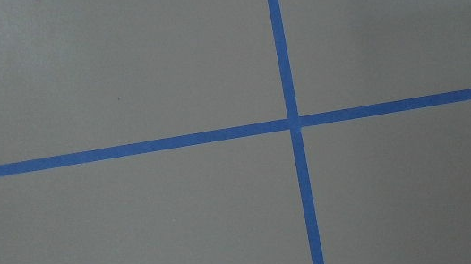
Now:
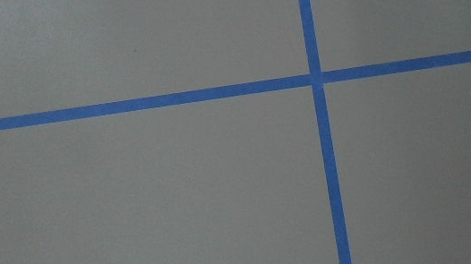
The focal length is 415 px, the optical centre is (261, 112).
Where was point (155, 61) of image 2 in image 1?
[138, 108]
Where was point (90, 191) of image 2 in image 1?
[76, 237]
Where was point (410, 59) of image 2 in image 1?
[384, 102]
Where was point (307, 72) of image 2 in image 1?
[285, 116]
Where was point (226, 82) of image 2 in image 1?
[207, 128]
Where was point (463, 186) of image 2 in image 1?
[438, 225]
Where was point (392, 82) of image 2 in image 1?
[367, 125]
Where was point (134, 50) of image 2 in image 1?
[118, 98]
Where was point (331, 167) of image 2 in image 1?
[310, 209]
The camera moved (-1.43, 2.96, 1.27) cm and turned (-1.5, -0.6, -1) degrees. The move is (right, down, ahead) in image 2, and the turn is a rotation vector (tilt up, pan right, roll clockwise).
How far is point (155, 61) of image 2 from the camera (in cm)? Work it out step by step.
Same point in image 1: (138, 108)
Lens distortion: small
With the camera's turn undone = (138, 108) rotated by (1.5, 0.6, 1) degrees = (143, 95)
Disparity in y = 95 - 61 = 34 px
Pixels from centre = 95 - 112 = -17 px
Depth = (focal length · move down - pixels from centre · move ahead) / disparity = (415 · 2.96 - (-17) · 1.27) / 34 = (1228.4 - (-21.59)) / 34 = 1249.99 / 34 = 36.8 cm
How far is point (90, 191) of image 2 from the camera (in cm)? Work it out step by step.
Same point in image 1: (76, 237)
Lens distortion: small
With the camera's turn undone = (76, 237) rotated by (1.5, 0.6, 1) degrees = (80, 222)
Disparity in y = 222 - 191 = 31 px
Pixels from centre = 222 - 112 = 110 px
Depth = (focal length · move down - pixels from centre · move ahead) / disparity = (415 · 2.96 - 110 · 1.27) / 31 = (1228.4 - 139.7) / 31 = 1088.7 / 31 = 35.1 cm
